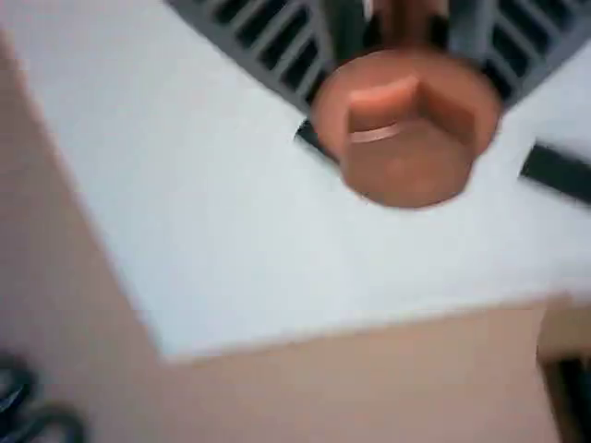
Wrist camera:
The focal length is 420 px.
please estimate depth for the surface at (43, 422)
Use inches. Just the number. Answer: 11.0
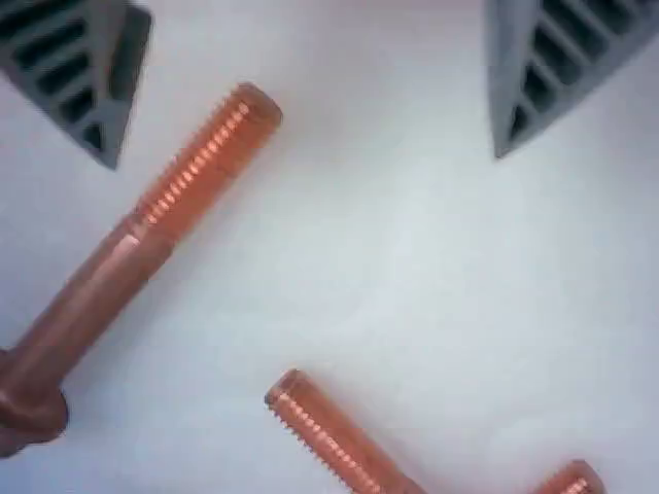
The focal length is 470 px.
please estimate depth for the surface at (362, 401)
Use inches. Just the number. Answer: 5.9
